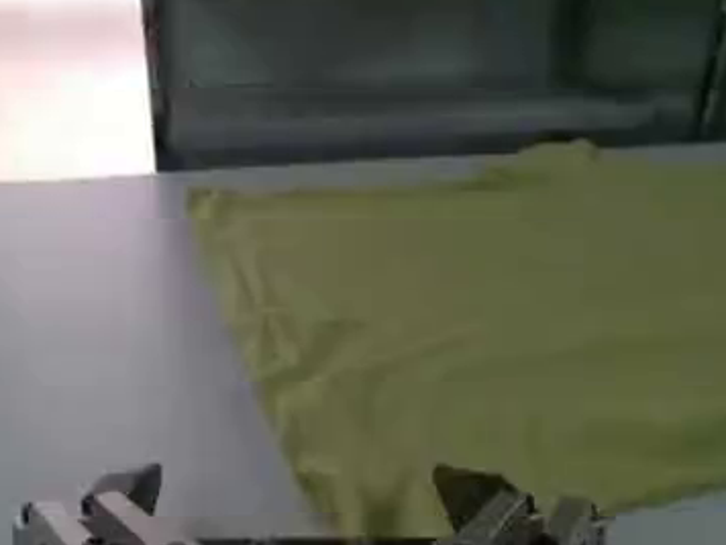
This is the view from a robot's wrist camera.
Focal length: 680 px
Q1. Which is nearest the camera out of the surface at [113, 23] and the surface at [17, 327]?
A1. The surface at [17, 327]

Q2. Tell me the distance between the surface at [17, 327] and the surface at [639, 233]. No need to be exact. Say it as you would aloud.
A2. Four hundred thirteen millimetres

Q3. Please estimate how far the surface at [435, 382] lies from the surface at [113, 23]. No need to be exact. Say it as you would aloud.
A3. One thousand five hundred twenty-three millimetres

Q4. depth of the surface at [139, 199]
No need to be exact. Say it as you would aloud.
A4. Five hundred sixty millimetres

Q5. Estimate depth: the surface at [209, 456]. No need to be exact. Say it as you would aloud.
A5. Two hundred fifty-two millimetres

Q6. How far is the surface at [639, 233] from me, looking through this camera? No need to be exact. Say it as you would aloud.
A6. Five hundred four millimetres

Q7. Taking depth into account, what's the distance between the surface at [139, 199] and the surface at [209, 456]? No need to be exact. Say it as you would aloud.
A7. Three hundred sixty-one millimetres

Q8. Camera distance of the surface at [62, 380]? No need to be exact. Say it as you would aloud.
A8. Two hundred ninety-four millimetres

